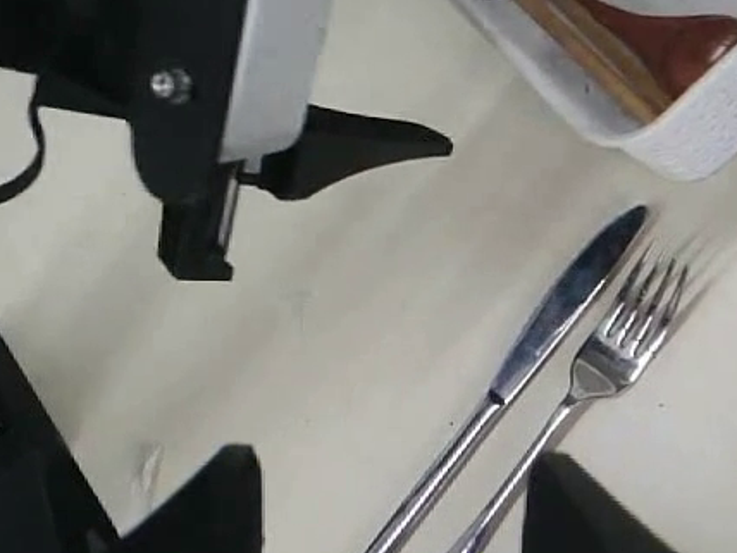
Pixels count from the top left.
The real-world distance between pixel x=6, y=116 and pixel x=632, y=341 is approximately 462 mm.
When pixel x=195, y=503 and pixel x=648, y=514 are compared by camera distance, the farther is pixel x=648, y=514.
Measured from the camera, pixel x=6, y=116 is 598 mm away.
The segment joining pixel x=255, y=290 and pixel x=612, y=202 has a length of 191 mm.
